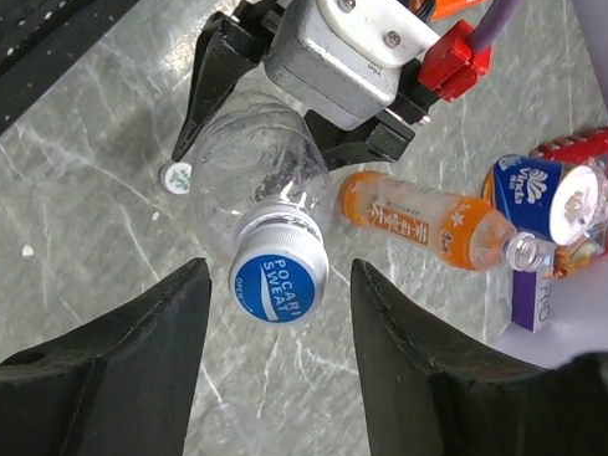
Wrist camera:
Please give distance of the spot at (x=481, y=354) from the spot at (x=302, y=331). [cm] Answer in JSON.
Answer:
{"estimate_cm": 50.5}
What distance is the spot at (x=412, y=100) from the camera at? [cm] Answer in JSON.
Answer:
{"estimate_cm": 17.3}
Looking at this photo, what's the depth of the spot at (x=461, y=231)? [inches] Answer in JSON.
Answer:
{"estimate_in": 16.0}
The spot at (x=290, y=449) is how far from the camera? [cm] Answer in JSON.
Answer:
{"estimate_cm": 61.3}
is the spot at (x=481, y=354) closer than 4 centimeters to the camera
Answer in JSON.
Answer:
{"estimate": false}
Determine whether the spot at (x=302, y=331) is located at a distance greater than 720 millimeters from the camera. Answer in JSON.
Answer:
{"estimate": false}
